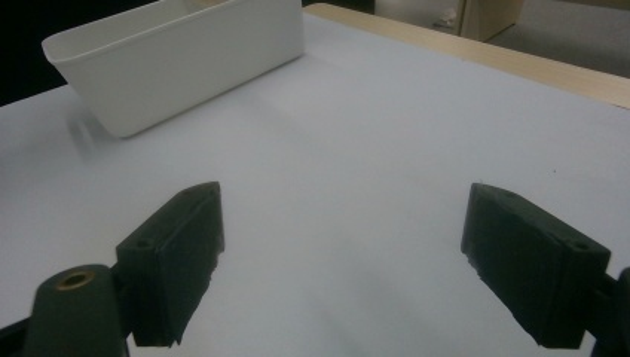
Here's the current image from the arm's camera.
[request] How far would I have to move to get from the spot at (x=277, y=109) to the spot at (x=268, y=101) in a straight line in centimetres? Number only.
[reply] 2.2
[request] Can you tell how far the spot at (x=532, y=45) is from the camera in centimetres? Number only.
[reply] 174.1
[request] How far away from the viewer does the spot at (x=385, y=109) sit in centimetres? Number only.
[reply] 32.8
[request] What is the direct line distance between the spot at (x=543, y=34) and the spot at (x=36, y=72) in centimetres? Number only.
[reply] 225.4
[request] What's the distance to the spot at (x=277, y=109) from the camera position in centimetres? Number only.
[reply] 35.2
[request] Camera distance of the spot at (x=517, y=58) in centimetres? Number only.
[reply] 40.7
